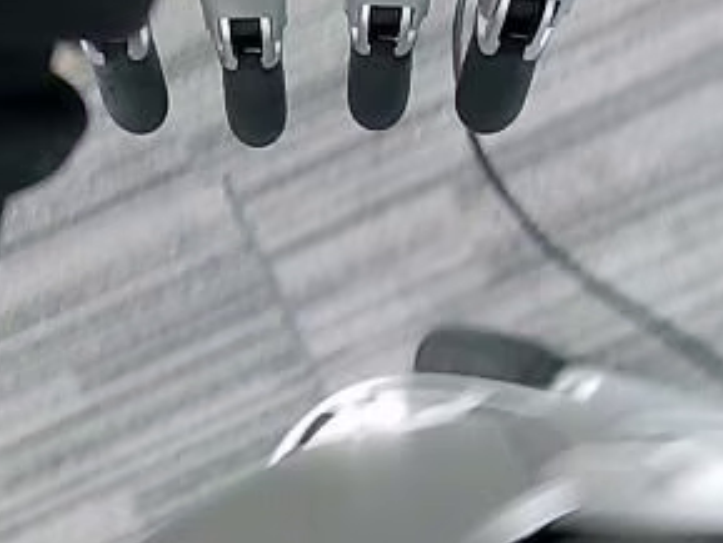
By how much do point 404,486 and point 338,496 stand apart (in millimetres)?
22

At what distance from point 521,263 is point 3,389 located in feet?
1.364

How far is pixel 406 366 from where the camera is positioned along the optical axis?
615 millimetres

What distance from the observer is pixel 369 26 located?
0.178 metres

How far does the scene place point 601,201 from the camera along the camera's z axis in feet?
2.099

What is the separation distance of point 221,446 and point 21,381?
0.555ft

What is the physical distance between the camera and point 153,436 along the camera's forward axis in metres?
0.596

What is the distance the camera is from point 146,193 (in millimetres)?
616

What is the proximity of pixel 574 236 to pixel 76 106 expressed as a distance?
23.47 inches

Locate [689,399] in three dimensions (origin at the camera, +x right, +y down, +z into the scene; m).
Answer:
(0.233, 0.094, 0.627)

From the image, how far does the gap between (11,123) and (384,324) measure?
1.847 feet

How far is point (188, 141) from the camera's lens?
0.623 meters

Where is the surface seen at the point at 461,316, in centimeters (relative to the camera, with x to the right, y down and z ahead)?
(7.3, 3.5, 62.3)

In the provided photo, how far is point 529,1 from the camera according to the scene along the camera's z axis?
0.157 metres

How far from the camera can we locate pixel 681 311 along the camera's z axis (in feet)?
2.082

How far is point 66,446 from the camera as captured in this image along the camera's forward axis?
23.23 inches

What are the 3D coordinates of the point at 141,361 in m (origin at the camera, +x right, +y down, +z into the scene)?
(-0.173, 0.071, 0.601)

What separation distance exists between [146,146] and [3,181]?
0.583 meters
